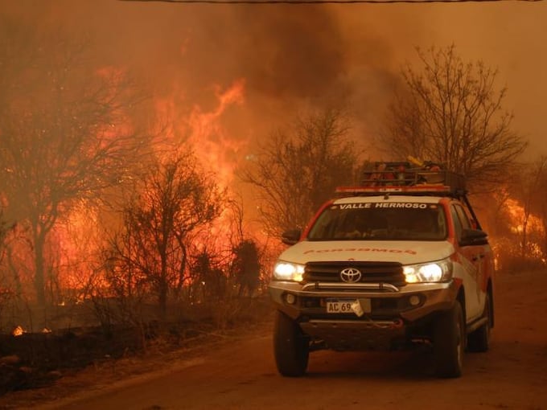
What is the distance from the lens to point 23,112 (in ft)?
74.5

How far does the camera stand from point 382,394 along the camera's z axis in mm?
7837

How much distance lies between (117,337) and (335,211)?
4.64 metres

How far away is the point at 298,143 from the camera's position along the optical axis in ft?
86.1

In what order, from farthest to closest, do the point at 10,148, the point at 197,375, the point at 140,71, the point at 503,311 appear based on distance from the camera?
the point at 140,71
the point at 10,148
the point at 503,311
the point at 197,375

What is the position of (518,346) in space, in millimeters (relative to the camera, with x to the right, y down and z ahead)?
(3409, 1965, 11589)

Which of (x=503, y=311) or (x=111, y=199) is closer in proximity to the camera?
(x=503, y=311)

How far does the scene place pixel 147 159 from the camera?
79.4 feet

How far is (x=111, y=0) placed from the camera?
28014 mm

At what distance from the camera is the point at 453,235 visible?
931 cm

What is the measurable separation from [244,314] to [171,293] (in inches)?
77.6

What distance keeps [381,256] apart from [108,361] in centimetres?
437

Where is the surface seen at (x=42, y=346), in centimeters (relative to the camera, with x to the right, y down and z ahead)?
(-333, 205, 1192)

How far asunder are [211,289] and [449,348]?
906cm

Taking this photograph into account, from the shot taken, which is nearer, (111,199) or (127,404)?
(127,404)

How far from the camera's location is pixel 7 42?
22554 millimetres

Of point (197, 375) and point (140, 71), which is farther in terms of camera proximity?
point (140, 71)

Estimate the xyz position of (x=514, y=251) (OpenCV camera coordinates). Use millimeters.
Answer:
(10863, 2086, 37541)

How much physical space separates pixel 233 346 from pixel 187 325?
2.22 meters

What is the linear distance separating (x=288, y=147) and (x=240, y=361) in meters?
15.4

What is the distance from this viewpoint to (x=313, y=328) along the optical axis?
27.4 ft

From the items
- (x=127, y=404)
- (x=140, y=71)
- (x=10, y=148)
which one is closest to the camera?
(x=127, y=404)

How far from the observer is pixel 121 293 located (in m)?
14.7
